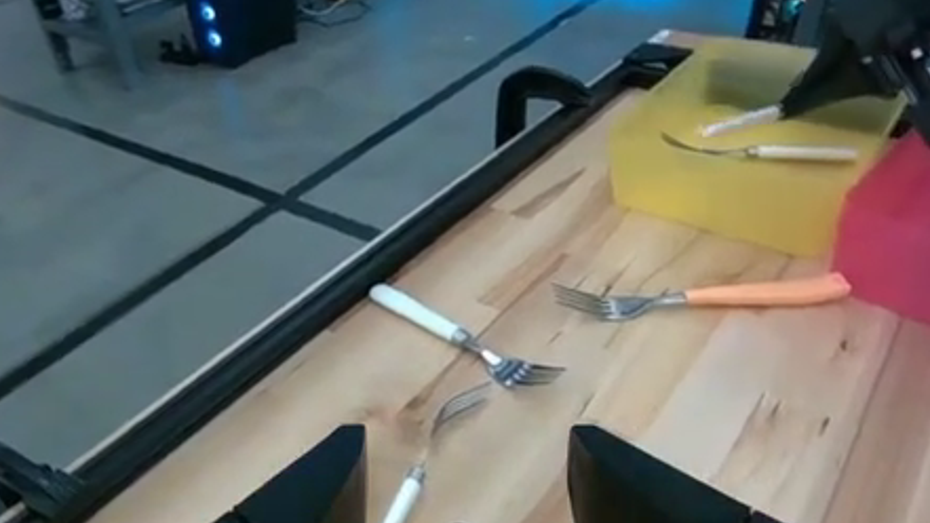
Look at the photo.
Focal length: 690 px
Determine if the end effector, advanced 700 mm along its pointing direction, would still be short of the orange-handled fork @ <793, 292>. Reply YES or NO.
NO
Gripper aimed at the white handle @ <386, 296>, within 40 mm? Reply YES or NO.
NO
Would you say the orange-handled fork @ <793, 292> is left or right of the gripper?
Right
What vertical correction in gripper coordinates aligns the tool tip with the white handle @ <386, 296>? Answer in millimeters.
Down 88 mm
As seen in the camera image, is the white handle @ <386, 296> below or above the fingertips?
Above
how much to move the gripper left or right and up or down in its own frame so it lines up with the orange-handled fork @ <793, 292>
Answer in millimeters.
Right 255 mm, then down 74 mm
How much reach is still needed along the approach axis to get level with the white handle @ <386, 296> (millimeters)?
Around 386 mm
